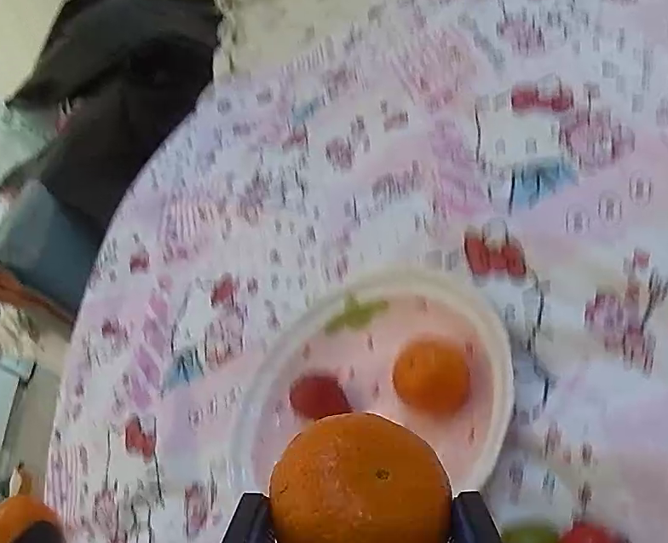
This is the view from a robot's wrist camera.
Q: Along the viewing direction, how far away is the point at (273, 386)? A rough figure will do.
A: 14 in
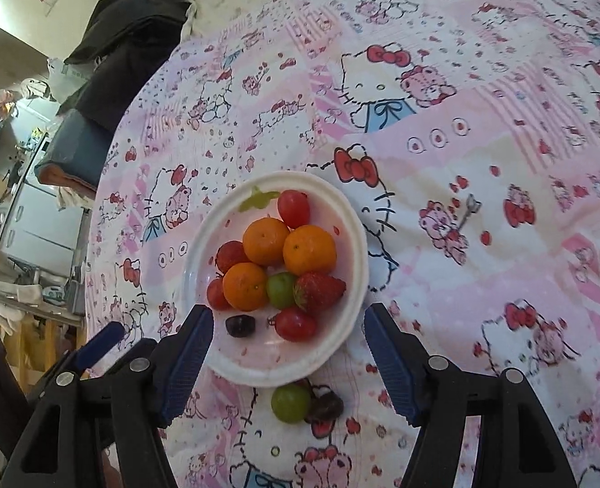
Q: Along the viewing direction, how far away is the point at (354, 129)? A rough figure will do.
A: 9 in
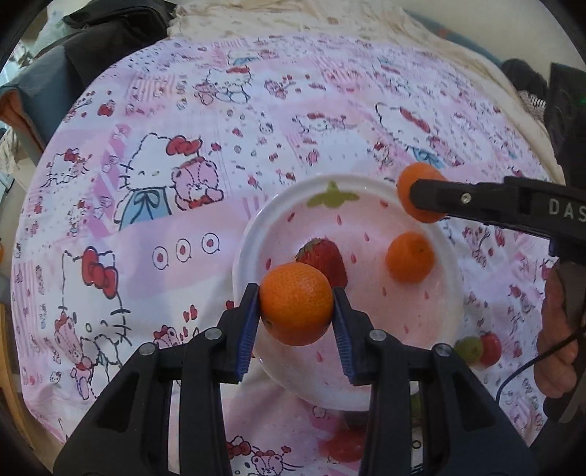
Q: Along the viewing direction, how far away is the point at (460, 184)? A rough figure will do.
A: 4 in
